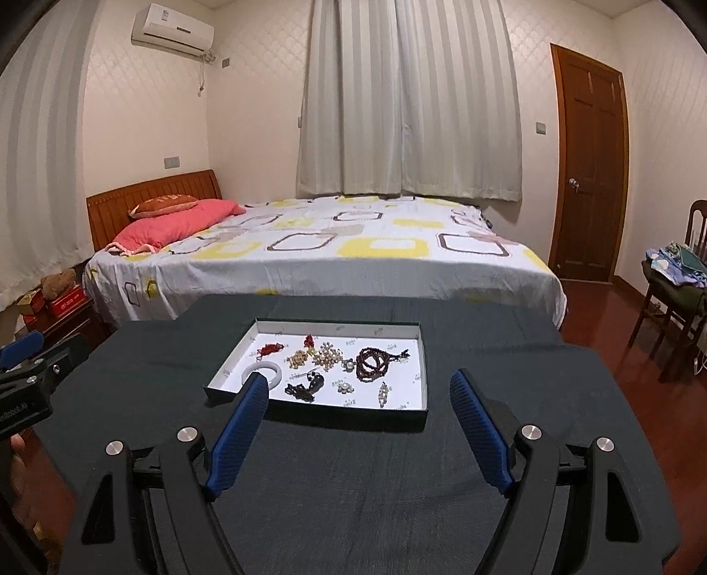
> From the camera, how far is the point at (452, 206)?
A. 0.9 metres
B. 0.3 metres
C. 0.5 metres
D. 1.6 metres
D. 1.6 metres
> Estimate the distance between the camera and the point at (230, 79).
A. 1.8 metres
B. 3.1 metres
A. 1.8 metres
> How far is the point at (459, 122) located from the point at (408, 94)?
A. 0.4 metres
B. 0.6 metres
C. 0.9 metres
A. 0.4 metres
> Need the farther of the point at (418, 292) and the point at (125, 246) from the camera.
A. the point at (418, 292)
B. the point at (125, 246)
B. the point at (125, 246)
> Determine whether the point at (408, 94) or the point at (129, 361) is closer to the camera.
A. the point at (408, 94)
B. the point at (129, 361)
B. the point at (129, 361)
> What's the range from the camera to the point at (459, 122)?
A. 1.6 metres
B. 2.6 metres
A. 1.6 metres
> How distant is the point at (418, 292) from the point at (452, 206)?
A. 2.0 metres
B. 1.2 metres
B. 1.2 metres
